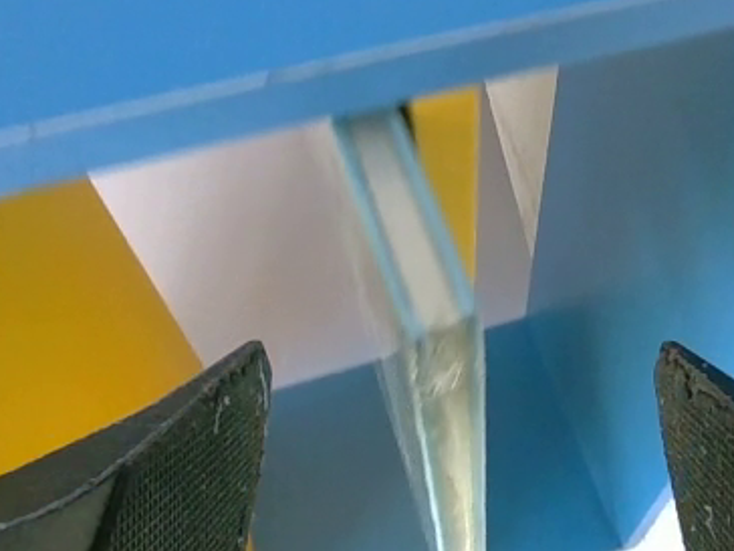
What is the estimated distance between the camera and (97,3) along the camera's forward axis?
0.437 feet

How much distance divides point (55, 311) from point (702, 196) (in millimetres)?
252

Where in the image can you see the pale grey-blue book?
(434, 386)

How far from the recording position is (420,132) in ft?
0.48

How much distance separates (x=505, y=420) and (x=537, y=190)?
18.1cm

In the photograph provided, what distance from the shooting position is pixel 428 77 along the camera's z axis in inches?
5.10

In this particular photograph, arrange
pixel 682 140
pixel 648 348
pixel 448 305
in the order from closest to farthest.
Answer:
pixel 448 305, pixel 682 140, pixel 648 348

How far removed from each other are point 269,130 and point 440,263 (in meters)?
0.04

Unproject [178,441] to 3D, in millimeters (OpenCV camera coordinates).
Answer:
(-24, 21, 106)

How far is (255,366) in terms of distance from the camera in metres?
0.14

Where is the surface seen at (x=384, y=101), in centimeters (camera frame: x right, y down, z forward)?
(0.3, -2.9, 13.1)

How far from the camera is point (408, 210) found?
5.01 inches

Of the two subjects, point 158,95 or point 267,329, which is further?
point 267,329

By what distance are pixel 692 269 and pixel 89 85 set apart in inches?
10.84

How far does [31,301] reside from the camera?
11.31 inches

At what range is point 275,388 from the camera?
67.5 centimetres

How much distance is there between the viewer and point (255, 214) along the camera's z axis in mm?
691

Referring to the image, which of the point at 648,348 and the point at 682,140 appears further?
the point at 648,348
